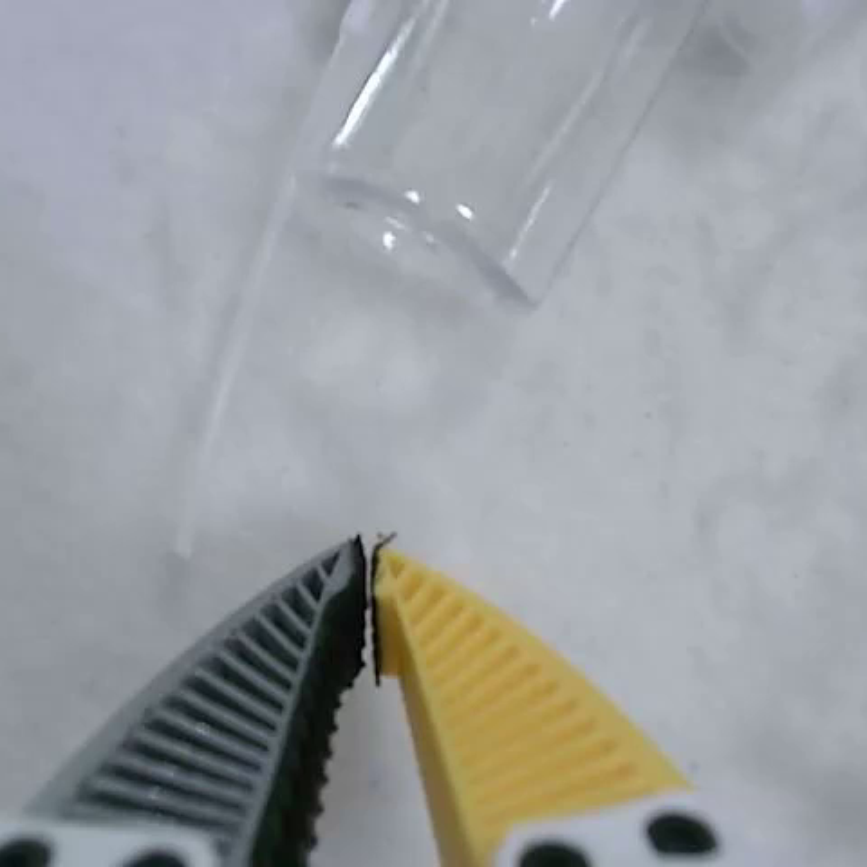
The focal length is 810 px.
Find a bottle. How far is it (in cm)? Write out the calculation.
Location: (463, 147)
Endpoints: (334, 51), (619, 158)
Span in the image = √((619 - 334)² + (158 - 51)²) = 304 px
Actual span ≈ 5.9 cm
Depth = focal length · actual span / span in the image = 810 · 5.9 / 304 = 15.7 cm
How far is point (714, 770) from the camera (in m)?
0.138
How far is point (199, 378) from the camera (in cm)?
15.6
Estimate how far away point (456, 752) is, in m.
0.093
